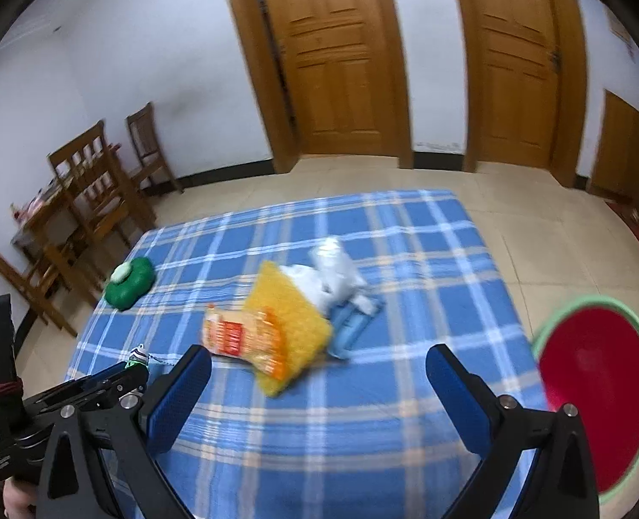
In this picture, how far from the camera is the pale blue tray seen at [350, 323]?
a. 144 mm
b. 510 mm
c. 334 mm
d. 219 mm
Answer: d.
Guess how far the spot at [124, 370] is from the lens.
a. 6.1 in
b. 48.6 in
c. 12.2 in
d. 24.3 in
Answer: a.
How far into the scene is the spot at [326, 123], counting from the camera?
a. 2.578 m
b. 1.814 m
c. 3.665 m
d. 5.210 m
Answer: b.
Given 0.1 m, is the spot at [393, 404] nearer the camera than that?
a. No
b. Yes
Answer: a.
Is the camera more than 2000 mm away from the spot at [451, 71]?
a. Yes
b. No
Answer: b.
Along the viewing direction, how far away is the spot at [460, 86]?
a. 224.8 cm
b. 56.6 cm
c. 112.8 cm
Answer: c.
